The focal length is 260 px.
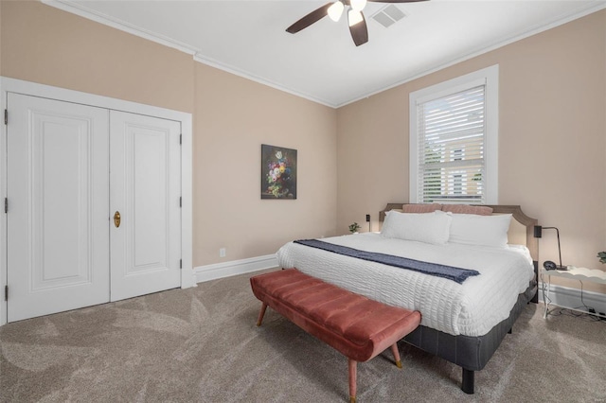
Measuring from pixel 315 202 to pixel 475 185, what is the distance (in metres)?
2.48

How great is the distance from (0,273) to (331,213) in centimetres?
428

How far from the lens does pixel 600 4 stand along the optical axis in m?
2.42

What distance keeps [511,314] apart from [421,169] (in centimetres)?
232

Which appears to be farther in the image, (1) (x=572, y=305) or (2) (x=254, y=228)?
(2) (x=254, y=228)

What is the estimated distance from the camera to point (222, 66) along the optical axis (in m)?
3.59

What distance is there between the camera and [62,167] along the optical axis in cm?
248

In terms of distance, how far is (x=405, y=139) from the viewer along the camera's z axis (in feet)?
13.0

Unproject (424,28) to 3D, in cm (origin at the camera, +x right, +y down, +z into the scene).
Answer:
(130, -185, 279)

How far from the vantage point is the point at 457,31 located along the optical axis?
2844mm

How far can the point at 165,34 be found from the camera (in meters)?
2.95

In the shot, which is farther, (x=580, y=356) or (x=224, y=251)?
(x=224, y=251)

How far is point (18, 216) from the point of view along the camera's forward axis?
2.30 m

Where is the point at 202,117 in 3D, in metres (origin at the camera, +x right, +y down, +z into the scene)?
(-1.33, -1.11, 3.44)

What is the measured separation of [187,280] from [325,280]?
1932 millimetres

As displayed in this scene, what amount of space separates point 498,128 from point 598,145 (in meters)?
0.85

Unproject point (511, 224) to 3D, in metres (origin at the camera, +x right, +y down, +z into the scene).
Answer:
(2.31, 0.26, 2.88)

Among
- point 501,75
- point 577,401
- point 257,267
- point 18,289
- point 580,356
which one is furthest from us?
point 257,267

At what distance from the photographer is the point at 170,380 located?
5.14 feet

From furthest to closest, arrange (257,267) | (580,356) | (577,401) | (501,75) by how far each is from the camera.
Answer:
(257,267), (501,75), (580,356), (577,401)

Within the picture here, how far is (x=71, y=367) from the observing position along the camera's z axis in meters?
1.69

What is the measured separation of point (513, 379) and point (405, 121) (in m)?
3.33
